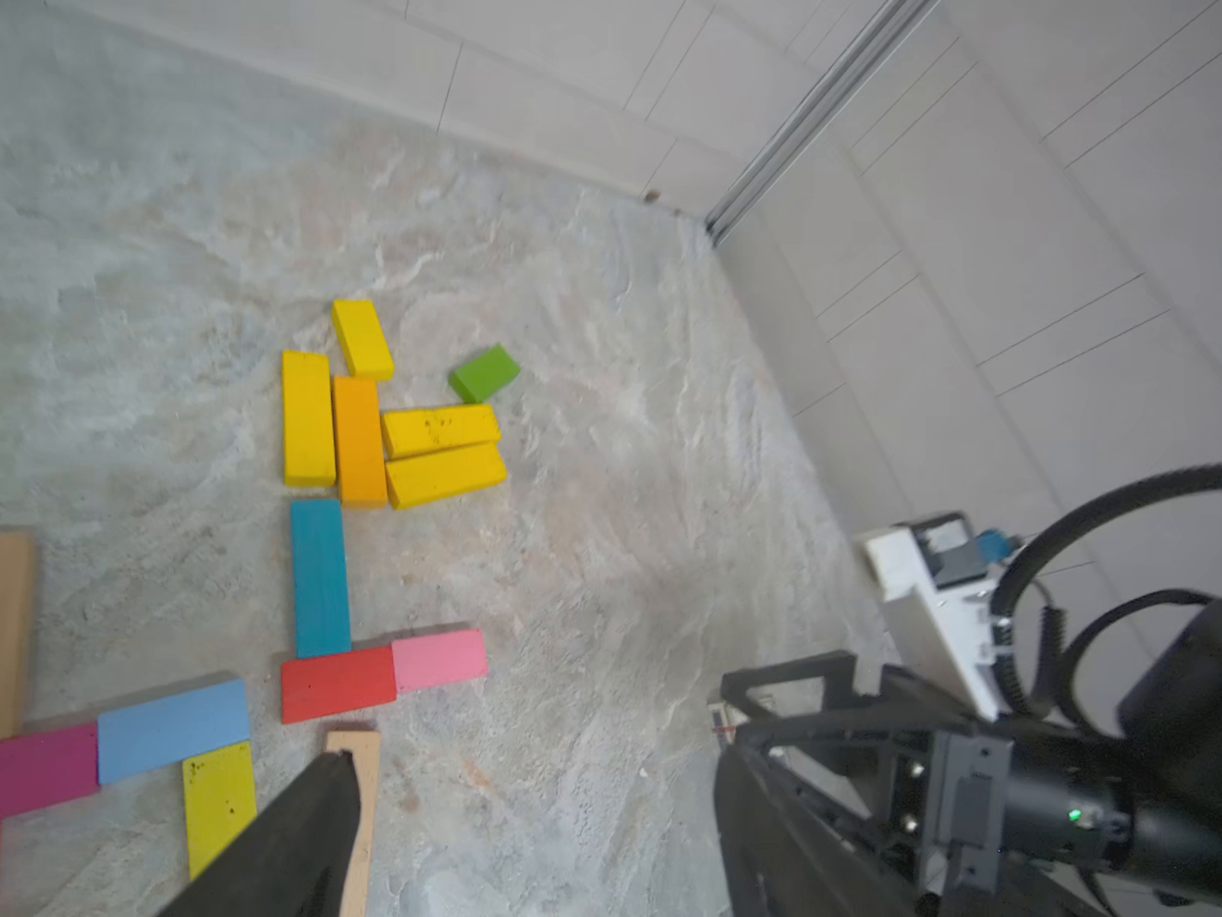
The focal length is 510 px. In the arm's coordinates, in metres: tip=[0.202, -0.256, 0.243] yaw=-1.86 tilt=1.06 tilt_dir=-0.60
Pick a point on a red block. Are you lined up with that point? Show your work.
Red block: at (339, 682)
Where the gripper would land if lowered straight down: (329, 785)
Gap right in the picture ≈ -0.005 m
Gap up in the picture ≈ 0.048 m
Picture right, in the arm's axes = (cos(yaw), sin(yaw)) = (cos(-1.86), sin(-1.86)) = (-0.285, -0.958)
Picture up, in the arm's axes = (-sin(yaw), cos(yaw)) = (0.958, -0.285)
Move = gap right * picture right + gap up * picture up = -0.005 * (-0.285, -0.958) + 0.048 * (0.958, -0.285) = (0.047, -0.009) m
Goal = tip + move = (0.202, -0.256) + (0.047, -0.009) = (0.249, -0.265) m
Distance to move = sqrt(0.047^2 + (-0.009)^2) = 0.048 m
Lined up (within 0.02 m)? 0.048 >= 0.02, so no
